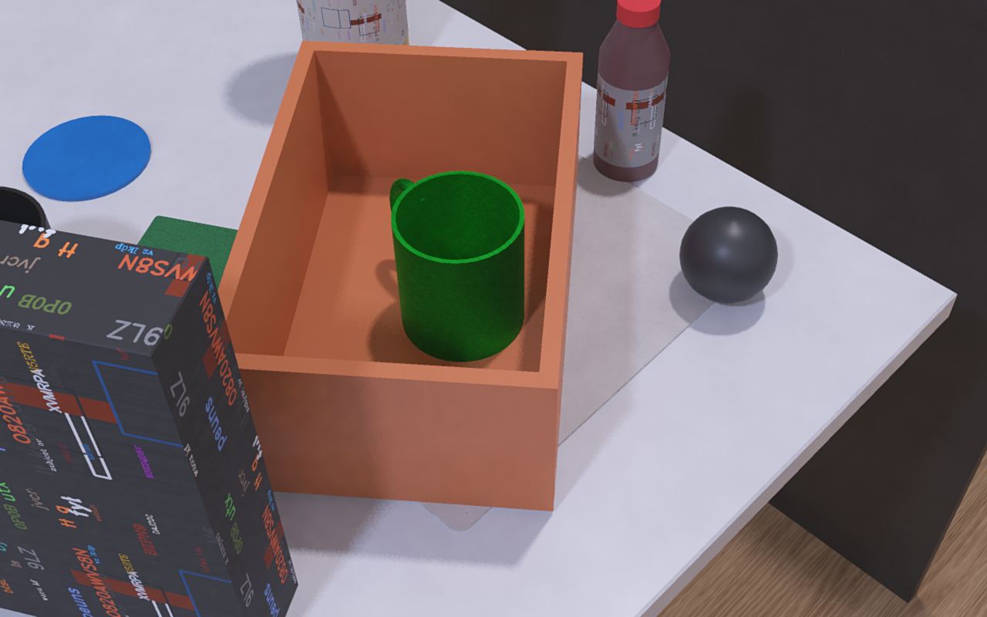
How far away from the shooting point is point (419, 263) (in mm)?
748

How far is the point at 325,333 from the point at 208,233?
121mm

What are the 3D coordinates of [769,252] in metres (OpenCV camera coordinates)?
(0.185, -0.037, 0.805)

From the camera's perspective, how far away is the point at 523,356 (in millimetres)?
811

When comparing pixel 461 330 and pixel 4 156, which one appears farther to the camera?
pixel 4 156

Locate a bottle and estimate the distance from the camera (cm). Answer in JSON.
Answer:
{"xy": [631, 93], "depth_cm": 86.7}

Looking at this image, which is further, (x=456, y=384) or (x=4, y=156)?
(x=4, y=156)

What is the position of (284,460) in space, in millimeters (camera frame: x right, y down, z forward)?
(-125, 91, 719)

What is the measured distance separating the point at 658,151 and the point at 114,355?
1.801 ft

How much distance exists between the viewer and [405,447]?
2.287ft

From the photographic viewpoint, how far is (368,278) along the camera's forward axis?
86.2 centimetres

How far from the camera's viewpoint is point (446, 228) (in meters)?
0.83

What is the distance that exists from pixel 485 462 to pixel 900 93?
64.4 cm

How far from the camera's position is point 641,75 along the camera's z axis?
855mm

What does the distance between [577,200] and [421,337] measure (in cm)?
18.9

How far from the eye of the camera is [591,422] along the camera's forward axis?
78.0cm

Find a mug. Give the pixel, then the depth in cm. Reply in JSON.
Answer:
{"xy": [464, 291], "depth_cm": 75.7}

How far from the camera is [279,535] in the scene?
0.66 m

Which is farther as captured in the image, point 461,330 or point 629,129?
point 629,129
